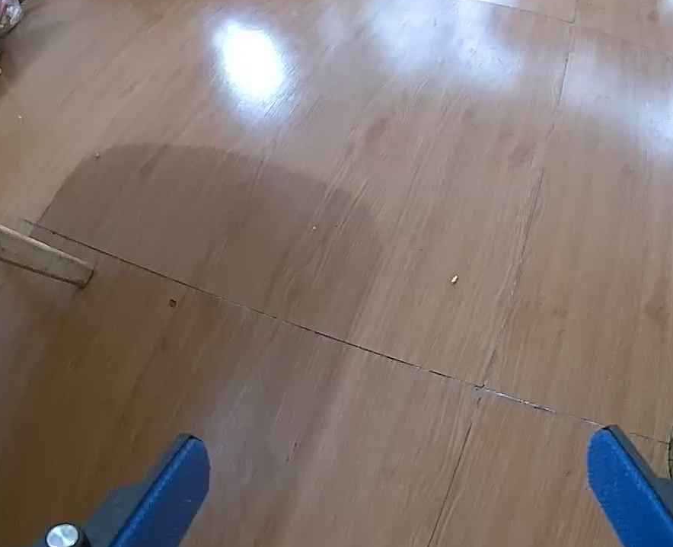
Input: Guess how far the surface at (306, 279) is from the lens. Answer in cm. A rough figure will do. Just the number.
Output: 59
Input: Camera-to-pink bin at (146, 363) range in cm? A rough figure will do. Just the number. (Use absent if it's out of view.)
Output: absent
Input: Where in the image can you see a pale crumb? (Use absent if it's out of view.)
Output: (455, 279)
